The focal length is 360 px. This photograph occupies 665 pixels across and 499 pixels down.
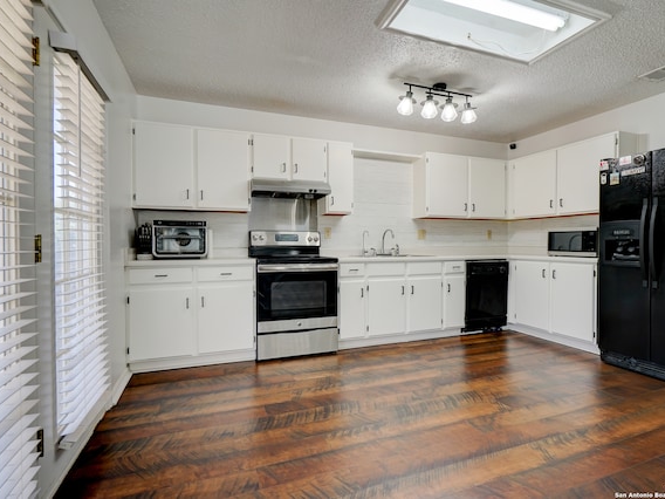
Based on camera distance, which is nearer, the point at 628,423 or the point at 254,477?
the point at 254,477

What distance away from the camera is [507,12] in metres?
2.20

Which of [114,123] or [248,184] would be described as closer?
[114,123]

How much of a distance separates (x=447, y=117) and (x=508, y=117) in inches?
50.1

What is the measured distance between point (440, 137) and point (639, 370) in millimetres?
3281

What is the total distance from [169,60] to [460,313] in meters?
3.78

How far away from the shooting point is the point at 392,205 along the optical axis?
460 cm

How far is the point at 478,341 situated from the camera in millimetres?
3979

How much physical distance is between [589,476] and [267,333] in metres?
2.51

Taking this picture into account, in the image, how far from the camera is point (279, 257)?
3.73m

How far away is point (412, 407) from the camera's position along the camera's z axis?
2.40m

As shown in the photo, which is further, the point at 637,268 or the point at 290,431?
the point at 637,268

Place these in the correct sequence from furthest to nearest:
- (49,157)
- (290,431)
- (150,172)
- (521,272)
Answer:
1. (521,272)
2. (150,172)
3. (290,431)
4. (49,157)

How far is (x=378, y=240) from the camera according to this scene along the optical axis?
14.9 feet

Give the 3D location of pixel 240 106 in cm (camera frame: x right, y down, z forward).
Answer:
(-95, -149, 381)

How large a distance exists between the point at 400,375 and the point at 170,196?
2.60 m

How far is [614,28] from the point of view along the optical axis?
2339mm

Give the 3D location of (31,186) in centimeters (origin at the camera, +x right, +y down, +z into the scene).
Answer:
(-117, -24, 144)

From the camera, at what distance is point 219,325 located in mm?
3274

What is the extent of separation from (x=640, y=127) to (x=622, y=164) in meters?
0.81

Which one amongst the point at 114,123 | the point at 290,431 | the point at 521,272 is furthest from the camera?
the point at 521,272

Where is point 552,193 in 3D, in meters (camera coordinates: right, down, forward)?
(2.53, -0.64, 4.13)

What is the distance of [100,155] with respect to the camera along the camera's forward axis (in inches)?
84.8
